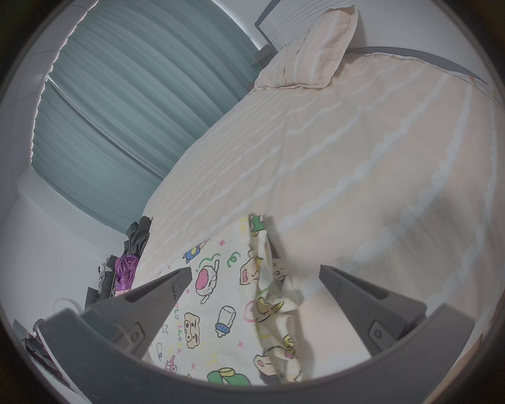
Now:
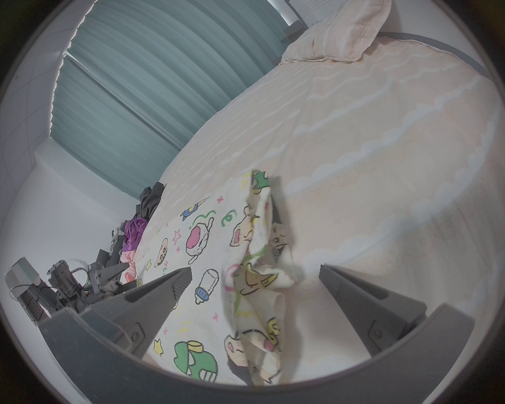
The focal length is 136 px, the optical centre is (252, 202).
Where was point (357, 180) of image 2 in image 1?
[336, 215]
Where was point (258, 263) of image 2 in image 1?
[267, 295]
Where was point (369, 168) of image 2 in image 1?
[345, 203]
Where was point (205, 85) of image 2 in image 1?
[182, 115]
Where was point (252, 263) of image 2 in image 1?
[264, 297]
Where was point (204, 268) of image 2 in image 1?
[219, 305]
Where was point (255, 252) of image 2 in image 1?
[264, 288]
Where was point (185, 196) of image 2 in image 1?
[178, 233]
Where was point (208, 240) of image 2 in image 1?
[217, 281]
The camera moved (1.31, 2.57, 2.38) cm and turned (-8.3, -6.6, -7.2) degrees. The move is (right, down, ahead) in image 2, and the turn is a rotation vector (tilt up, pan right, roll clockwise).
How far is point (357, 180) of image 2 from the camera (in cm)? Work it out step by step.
Same point in image 1: (336, 215)
Lens distortion: too large to triangulate
Depth ≈ 9.6 cm
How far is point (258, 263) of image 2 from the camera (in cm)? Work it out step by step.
Same point in image 1: (267, 295)
Lens distortion: too large to triangulate
Depth ≈ 9.6 cm
